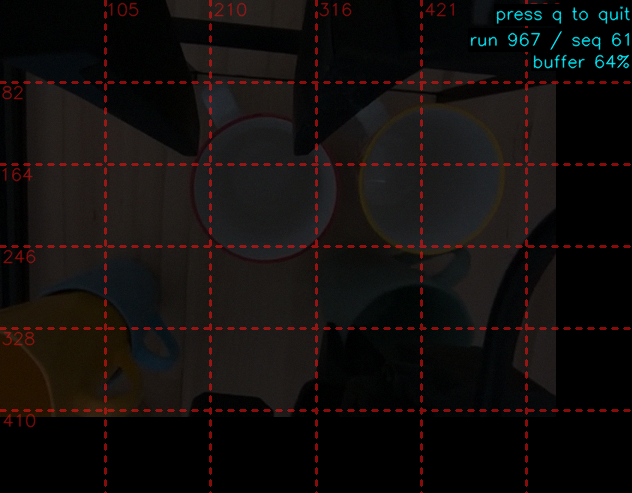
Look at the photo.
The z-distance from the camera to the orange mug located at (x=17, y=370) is 0.259 m.
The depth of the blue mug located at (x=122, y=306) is 0.284 m.
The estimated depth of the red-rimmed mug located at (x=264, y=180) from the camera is 0.320 m.
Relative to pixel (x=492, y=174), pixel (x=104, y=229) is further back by 0.149 m.
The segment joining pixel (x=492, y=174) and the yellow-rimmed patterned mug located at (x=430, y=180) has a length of 0.060 m.
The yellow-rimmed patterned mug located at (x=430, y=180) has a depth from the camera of 0.275 m.
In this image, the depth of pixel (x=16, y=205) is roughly 0.349 m.
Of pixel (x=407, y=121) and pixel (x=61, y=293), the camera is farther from pixel (x=61, y=293).
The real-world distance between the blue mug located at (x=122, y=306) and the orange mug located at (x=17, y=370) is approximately 0.078 m.
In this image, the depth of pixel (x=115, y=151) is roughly 0.353 m.
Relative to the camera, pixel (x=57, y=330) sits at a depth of 0.227 m.
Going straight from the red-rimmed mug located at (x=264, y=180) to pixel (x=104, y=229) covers 0.170 m.
